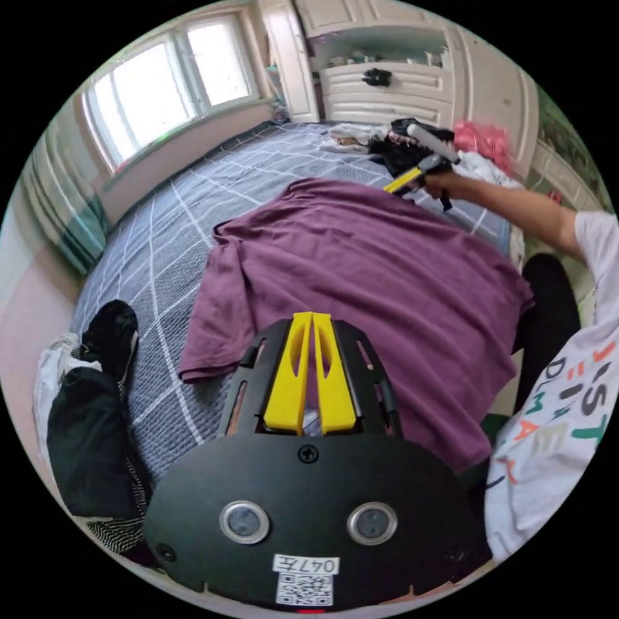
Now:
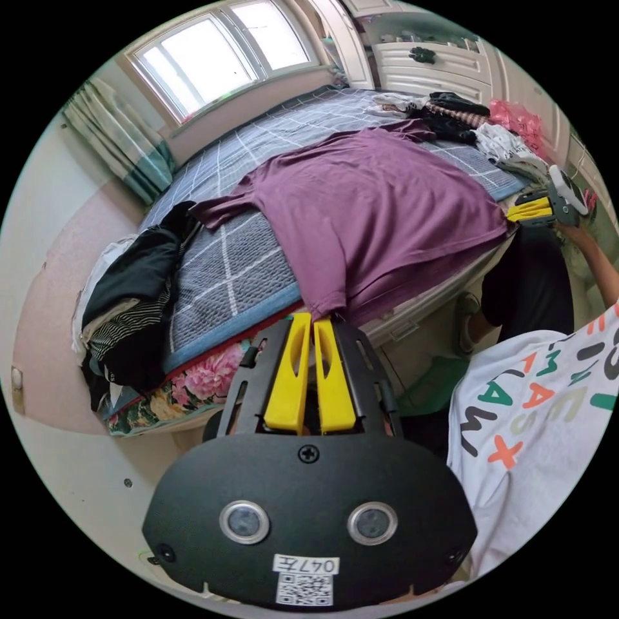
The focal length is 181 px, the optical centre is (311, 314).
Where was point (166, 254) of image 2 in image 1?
[107, 424]
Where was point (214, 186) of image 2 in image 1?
[146, 265]
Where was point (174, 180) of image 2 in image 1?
[107, 243]
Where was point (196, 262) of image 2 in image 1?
[152, 425]
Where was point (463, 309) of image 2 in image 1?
hidden
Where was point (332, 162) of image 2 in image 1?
[312, 230]
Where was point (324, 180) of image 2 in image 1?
[314, 271]
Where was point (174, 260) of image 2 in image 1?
[120, 426]
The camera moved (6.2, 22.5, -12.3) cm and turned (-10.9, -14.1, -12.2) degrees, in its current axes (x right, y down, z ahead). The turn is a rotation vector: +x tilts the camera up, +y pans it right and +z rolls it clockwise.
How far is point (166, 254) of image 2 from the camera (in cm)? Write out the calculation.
Match in image 1: (107, 424)
Lens distortion: too large to triangulate
Estimated depth ≈ 36.0 cm
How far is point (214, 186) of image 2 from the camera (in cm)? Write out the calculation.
Match in image 1: (146, 265)
Lens distortion: too large to triangulate
Estimated depth ≈ 60.2 cm
